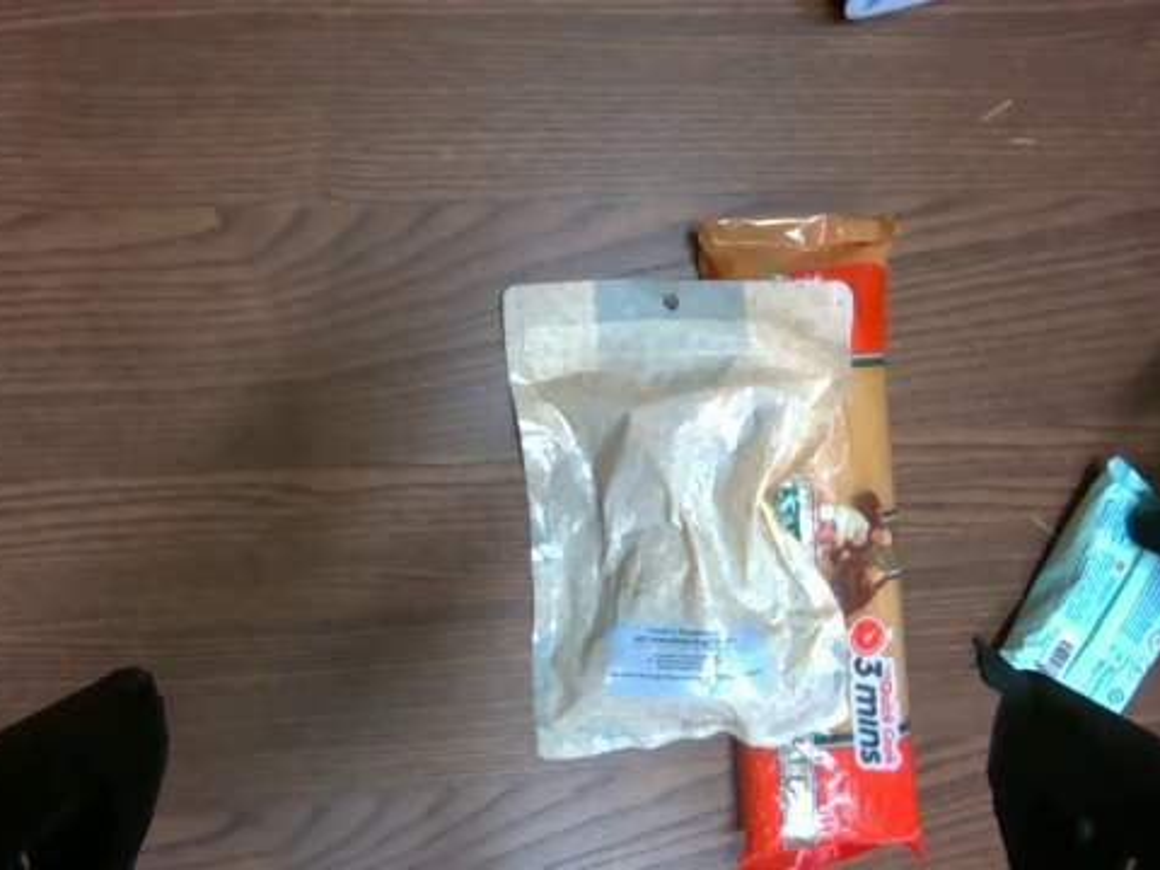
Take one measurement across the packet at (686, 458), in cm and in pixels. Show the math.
Physical size ≈ 21.8 cm
Edges: (676, 284), (703, 735)
Size in the image = √((703 − 676)² + (735 − 284)²) = 452 px
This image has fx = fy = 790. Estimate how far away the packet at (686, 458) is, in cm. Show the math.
Depth = focal length × physical size / size in the image = 790 × 21.8 / 452 = 38.1 cm
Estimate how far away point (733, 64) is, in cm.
39.2
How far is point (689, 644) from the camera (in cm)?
35.5
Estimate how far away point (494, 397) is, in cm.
38.2
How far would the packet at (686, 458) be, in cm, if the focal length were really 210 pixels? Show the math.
Depth = focal length × physical size / size in the image = 210 × 21.8 / 452 = 10.1 cm
